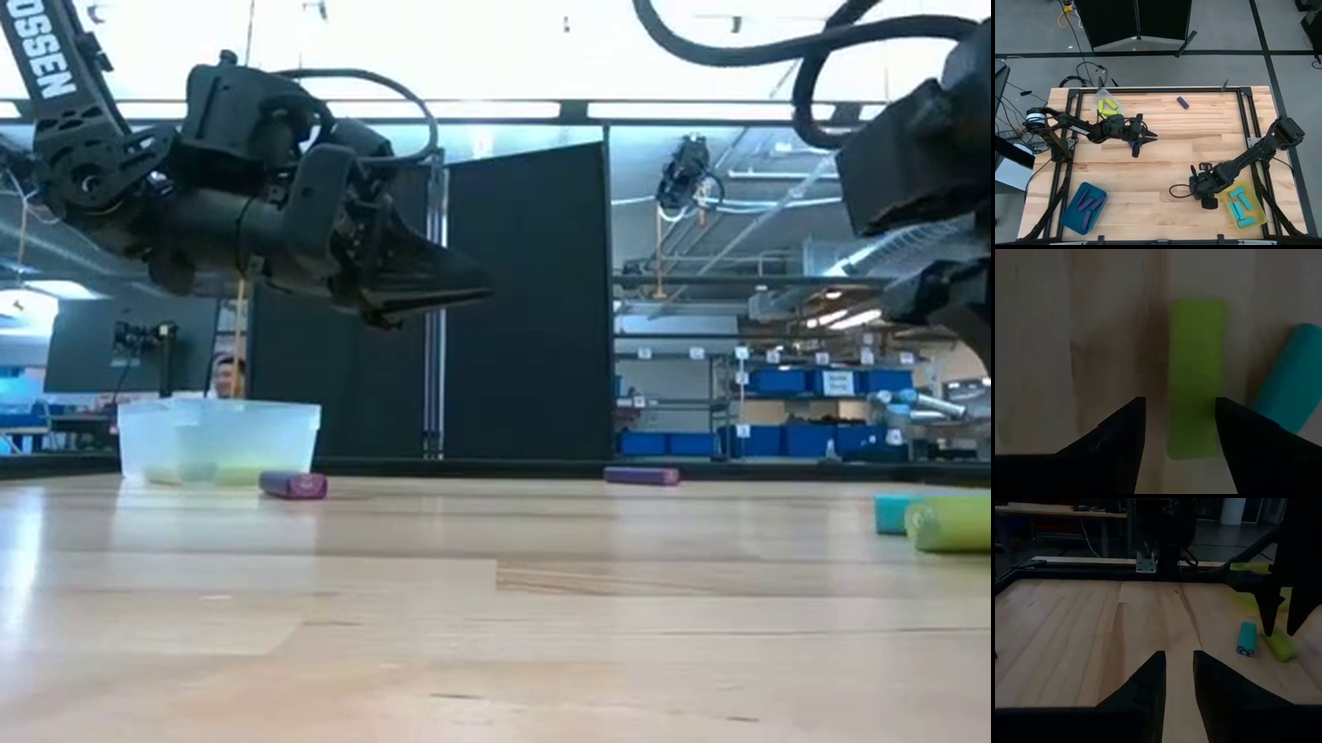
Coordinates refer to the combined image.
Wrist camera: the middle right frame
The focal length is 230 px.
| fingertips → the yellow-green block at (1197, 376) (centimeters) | 1.7 |
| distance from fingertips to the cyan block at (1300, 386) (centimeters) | 5.4 |
